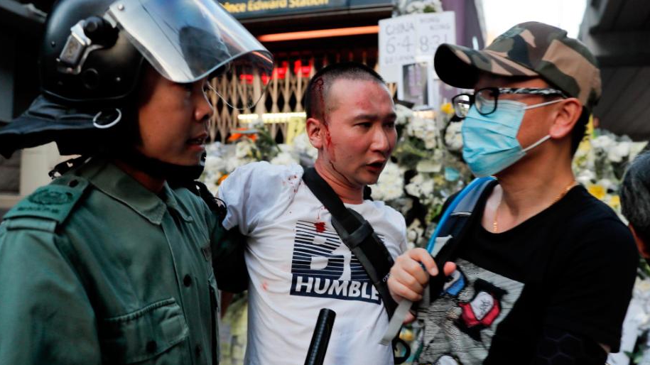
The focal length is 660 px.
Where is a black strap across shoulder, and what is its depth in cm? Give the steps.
Pixel: (359, 247)
Endpoints: (311, 167), (410, 355)
Size in the image = √((410 − 311)² + (355 − 167)²) = 212 px
Physical size ≈ 36.1 cm
Depth = focal length × physical size / size in the image = 660 × 36.1 / 212 = 112.4 cm
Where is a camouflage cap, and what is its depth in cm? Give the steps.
Pixel: (525, 61)
Endpoints: (435, 55), (597, 66)
Size in the image = √((597 − 435)² + (66 − 55)²) = 162 px
Physical size ≈ 22.1 cm
Depth = focal length × physical size / size in the image = 660 × 22.1 / 162 = 90.0 cm
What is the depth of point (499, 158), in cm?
92.9
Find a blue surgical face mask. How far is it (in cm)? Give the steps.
Pixel: (496, 137)
Endpoints: (467, 166), (560, 99)
Size in the image = √((560 − 467)² + (166 − 99)²) = 115 px
Physical size ≈ 16.3 cm
Depth = focal length × physical size / size in the image = 660 × 16.3 / 115 = 93.5 cm
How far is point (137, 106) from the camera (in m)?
0.809
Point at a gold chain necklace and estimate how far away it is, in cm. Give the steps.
Pixel: (547, 206)
Endpoints: (491, 224), (577, 184)
Size in the image = √((577 − 491)² + (224 − 184)²) = 95 px
Physical size ≈ 13.3 cm
Depth = focal length × physical size / size in the image = 660 × 13.3 / 95 = 92.4 cm
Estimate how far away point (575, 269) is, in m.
0.775
